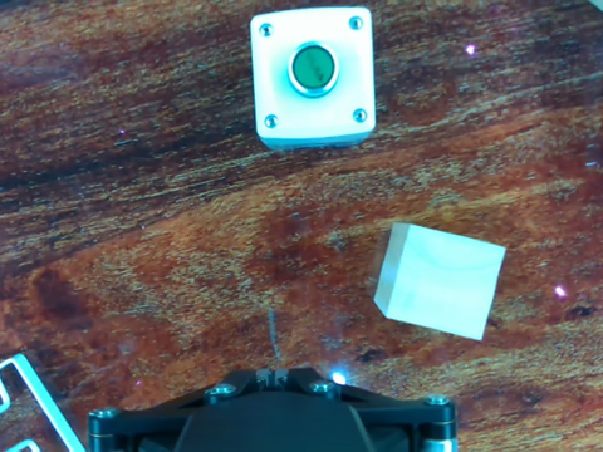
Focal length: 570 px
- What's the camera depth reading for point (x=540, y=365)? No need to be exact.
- 41 cm
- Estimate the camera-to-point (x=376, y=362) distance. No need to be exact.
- 41 cm
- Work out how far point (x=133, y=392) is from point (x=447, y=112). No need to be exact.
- 31 cm
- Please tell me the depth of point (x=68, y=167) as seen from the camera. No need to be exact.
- 41 cm
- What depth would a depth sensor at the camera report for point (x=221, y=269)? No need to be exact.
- 41 cm
